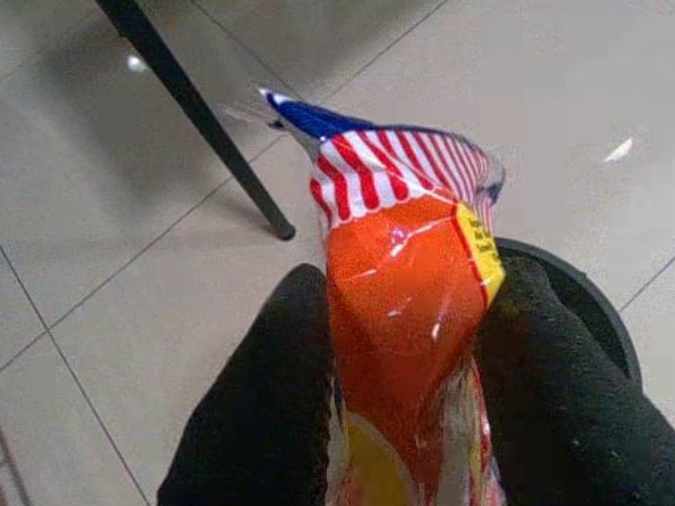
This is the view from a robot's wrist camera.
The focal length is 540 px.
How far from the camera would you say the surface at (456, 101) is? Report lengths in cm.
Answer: About 84.8 centimeters from the camera.
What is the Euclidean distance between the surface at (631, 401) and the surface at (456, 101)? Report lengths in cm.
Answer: I get 84.2 centimeters.
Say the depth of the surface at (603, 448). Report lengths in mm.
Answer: Looks like 58 millimeters.
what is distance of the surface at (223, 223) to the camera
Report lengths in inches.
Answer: The surface at (223, 223) sits about 33.6 inches away.
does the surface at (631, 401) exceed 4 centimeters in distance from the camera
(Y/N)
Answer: Y
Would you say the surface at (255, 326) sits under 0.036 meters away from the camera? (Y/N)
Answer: N
